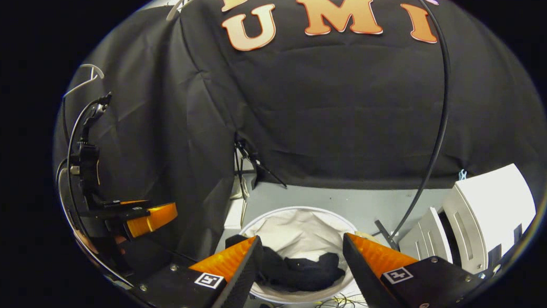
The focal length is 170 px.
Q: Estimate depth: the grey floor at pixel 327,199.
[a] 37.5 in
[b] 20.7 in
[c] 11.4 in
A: [a]
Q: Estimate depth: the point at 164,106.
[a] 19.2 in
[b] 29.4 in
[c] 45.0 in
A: [b]
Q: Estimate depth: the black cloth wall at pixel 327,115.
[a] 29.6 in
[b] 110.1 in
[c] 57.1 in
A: [a]
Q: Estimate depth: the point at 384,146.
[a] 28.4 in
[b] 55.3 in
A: [a]
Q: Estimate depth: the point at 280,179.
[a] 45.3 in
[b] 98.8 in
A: [a]
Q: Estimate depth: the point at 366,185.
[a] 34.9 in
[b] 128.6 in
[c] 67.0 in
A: [a]
